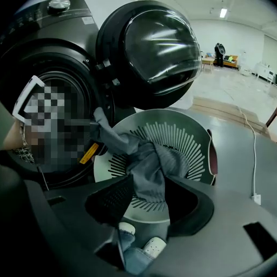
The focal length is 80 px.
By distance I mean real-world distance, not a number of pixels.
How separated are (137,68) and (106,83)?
0.114 meters

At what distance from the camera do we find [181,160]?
306 millimetres

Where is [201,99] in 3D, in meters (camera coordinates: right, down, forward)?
(0.840, -0.528, 0.829)

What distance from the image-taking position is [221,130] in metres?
0.389

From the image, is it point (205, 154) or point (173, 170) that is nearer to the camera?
point (205, 154)

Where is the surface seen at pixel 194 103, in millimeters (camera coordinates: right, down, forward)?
(647, -419, 781)

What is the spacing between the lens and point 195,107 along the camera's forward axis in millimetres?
726

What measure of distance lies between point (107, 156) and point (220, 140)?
25.21 inches

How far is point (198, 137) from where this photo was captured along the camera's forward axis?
207 mm

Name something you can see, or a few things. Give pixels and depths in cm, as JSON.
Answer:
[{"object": "garment", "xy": [150, 162], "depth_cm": 32.2}, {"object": "basket", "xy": [188, 140], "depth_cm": 27.4}]

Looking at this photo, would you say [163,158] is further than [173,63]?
Yes

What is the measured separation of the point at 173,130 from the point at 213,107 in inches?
33.02

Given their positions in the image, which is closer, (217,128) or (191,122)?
(191,122)

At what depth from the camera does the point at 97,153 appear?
0.339m

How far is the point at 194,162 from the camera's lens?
0.843 ft

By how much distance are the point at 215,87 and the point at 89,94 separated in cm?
218.0

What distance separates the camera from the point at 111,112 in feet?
1.064

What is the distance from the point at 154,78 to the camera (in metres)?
0.214
